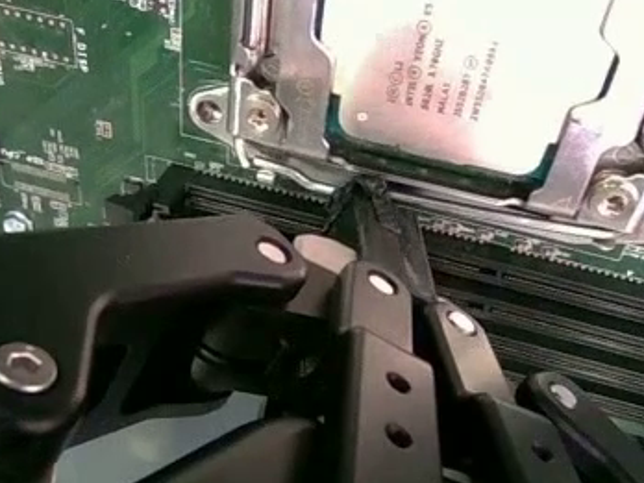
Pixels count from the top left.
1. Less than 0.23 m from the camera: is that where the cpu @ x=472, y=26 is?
Yes.
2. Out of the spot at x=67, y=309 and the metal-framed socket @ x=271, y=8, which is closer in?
For the spot at x=67, y=309 versus the metal-framed socket @ x=271, y=8, closer to the camera is the spot at x=67, y=309.
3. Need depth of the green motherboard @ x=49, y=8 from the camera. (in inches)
In this image, the depth of the green motherboard @ x=49, y=8 is roughly 6.0 in.
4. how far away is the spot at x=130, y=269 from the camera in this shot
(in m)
From where the picture was taken, the spot at x=130, y=269 is about 0.094 m away.
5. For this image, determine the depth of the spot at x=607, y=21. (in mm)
The depth of the spot at x=607, y=21 is 119 mm.
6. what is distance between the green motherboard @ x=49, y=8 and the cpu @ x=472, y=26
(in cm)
The distance from the green motherboard @ x=49, y=8 to the cpu @ x=472, y=26 is 8.7 cm.
